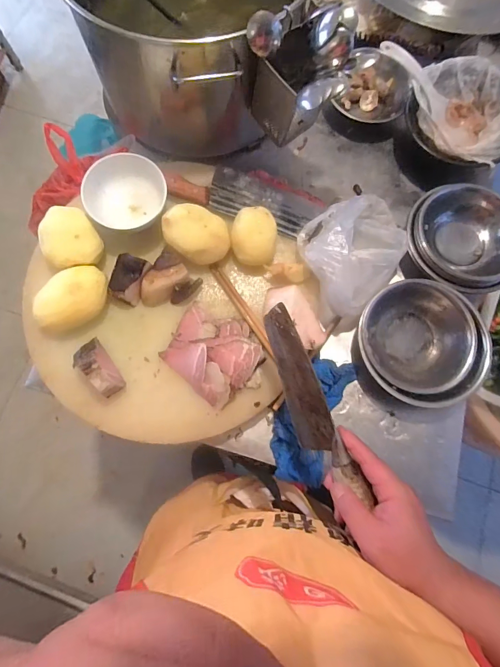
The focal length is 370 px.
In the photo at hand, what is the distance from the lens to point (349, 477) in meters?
0.36

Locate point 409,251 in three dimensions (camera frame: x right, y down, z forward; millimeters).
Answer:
(230, -122, 535)

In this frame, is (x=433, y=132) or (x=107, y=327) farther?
(x=433, y=132)

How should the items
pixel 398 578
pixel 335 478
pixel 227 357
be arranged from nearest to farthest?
pixel 398 578
pixel 335 478
pixel 227 357

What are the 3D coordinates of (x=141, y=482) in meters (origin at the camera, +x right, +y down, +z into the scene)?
(-0.344, 0.460, 1.211)

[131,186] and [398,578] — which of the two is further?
[131,186]

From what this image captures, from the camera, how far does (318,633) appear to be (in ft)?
0.71

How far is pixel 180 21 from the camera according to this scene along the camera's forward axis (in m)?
0.53

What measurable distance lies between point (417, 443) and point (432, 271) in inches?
9.33

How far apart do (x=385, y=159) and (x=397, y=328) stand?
0.973 ft

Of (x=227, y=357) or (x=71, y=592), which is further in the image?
(x=71, y=592)

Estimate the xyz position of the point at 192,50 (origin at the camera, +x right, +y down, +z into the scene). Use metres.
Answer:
(-0.077, -0.378, 0.464)

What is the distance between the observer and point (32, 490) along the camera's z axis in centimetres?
122.6

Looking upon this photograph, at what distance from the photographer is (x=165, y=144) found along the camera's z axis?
58.2cm

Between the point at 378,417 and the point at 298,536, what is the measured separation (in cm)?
23.8

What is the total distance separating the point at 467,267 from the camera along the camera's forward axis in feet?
1.81

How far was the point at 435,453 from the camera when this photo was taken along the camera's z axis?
52.4cm

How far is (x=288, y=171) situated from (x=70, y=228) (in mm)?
361

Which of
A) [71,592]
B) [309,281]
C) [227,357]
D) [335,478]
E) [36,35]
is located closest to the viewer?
[335,478]

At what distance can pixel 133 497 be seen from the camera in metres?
1.21

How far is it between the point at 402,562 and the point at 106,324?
16.41 inches

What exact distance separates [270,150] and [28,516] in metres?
1.31

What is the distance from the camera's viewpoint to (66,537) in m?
1.22
